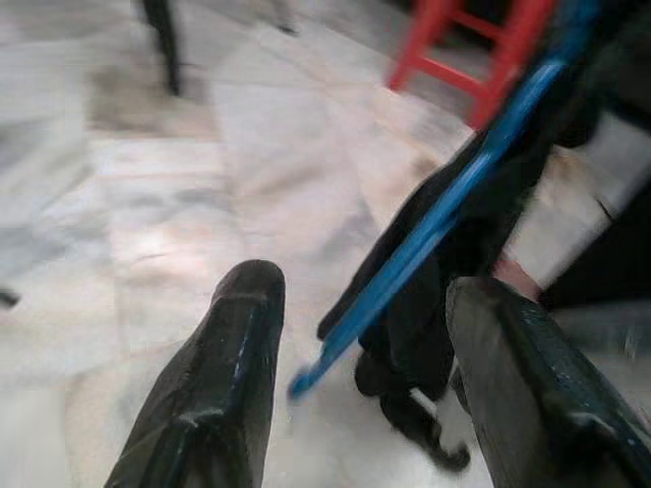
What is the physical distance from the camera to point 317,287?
87.0 centimetres

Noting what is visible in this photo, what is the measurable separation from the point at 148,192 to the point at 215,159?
17.3 centimetres

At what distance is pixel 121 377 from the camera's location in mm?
733

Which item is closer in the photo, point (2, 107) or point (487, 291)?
point (487, 291)

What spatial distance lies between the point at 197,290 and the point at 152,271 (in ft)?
0.335

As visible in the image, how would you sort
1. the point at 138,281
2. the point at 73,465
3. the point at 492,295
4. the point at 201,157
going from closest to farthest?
the point at 492,295, the point at 73,465, the point at 138,281, the point at 201,157

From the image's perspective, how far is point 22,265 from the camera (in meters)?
0.813

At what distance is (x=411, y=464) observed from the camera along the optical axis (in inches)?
28.23

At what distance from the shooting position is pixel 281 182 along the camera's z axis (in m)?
0.982

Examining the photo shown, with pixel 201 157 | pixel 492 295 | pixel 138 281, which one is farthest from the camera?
pixel 201 157

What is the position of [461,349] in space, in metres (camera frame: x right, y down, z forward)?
(0.031, 0.025, 0.095)

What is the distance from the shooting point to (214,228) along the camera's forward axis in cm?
90.0

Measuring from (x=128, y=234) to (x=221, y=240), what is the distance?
19.3 cm

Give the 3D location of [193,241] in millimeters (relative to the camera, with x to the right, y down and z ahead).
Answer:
(-287, -4, 878)

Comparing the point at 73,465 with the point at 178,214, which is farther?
the point at 178,214

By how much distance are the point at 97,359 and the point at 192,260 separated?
0.250 meters

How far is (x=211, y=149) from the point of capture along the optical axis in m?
0.999

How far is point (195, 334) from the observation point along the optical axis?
7.1cm

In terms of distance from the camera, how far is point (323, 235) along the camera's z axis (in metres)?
0.929

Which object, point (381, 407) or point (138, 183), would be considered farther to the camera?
point (138, 183)

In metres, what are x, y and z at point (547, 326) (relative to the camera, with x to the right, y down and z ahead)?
(0.039, 0.015, 0.072)

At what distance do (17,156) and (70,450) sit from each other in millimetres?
653

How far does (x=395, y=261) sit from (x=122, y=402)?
66.9 cm
